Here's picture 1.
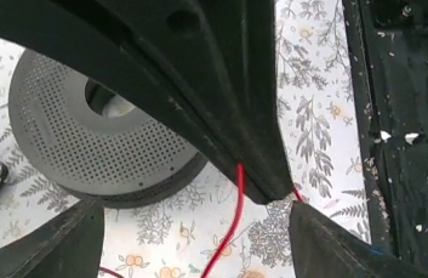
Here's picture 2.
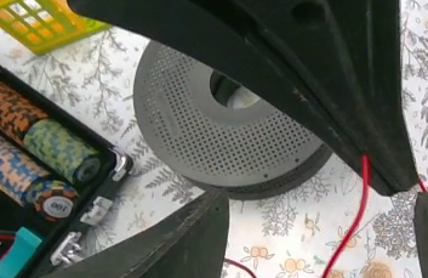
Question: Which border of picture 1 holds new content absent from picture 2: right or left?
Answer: Right

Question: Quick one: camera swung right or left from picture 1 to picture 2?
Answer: Left

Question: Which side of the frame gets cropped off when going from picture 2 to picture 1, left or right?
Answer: Left

